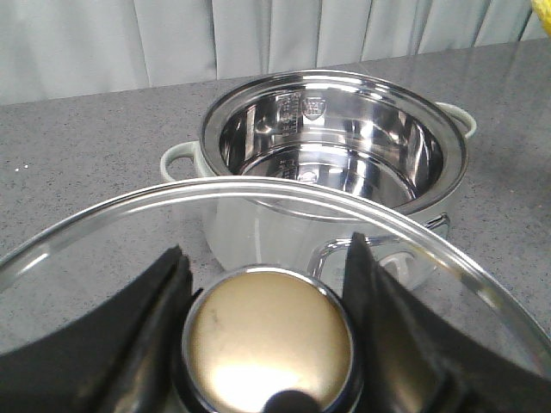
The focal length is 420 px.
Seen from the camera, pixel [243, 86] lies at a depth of 42.7 cm.
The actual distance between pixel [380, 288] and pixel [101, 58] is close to 67.9 cm.
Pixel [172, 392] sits 9.6 cm from the camera.
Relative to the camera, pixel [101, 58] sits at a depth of 66.5 cm.
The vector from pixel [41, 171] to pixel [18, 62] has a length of 20.6 cm.
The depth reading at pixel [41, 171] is 54.2 cm.
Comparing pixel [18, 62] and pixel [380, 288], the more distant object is pixel [18, 62].
